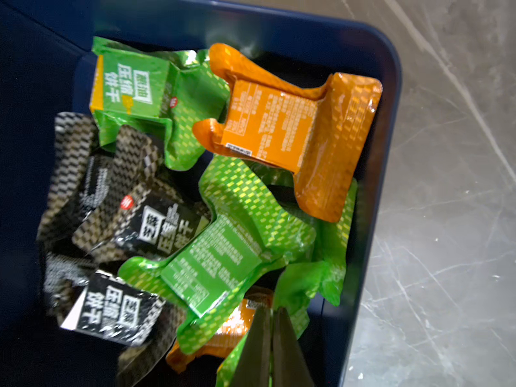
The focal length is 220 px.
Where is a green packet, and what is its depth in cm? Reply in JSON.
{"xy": [255, 238], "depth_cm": 11.6}
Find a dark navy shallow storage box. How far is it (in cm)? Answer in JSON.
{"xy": [25, 67], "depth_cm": 11.8}
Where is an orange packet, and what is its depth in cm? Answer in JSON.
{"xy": [298, 129], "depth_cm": 10.7}
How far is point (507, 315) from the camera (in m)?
0.15
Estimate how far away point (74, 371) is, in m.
0.12
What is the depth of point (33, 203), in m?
0.13
